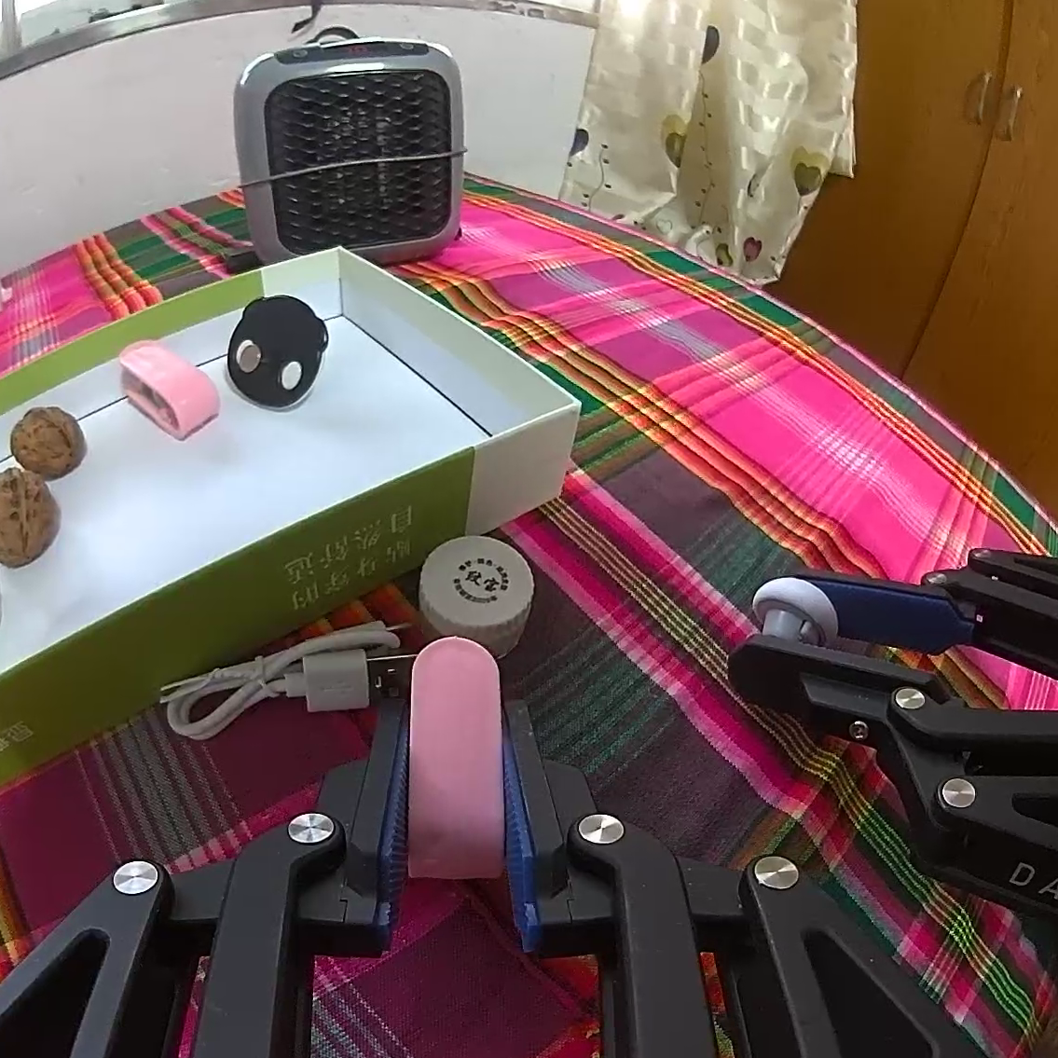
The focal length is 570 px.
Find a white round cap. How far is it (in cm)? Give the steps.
Position in the image: (476, 592)
Endpoints: (421, 569), (528, 610)
Size in pixels = sqrt((528 - 421)**2 + (610 - 569)**2) = 115 px
Actual size ~ 2.6 cm
Distance from the camera = focal length * actual size / size in pixels = 570 * 2.6 / 115 = 12.9 cm
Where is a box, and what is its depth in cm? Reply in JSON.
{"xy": [181, 508], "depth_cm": 16.5}
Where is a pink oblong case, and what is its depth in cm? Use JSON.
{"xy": [165, 386], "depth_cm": 17.2}
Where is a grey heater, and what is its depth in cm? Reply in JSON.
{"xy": [347, 130], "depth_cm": 21.3}
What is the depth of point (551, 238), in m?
0.333
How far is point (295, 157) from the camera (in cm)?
21.6
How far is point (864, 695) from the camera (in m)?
0.099
